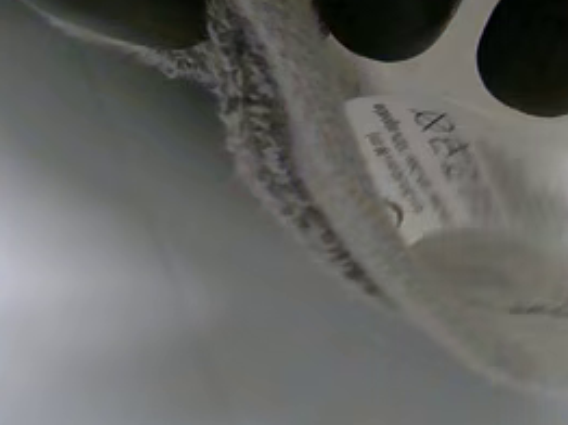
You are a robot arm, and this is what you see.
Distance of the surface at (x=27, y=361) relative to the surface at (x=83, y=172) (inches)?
2.3
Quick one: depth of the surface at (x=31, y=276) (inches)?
8.6
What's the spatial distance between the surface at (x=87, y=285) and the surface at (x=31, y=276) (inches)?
0.6
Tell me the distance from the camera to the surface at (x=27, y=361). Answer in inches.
8.1
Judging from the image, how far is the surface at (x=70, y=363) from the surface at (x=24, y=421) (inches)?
0.7
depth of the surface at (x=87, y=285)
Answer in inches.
8.8
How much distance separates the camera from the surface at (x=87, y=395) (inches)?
8.2
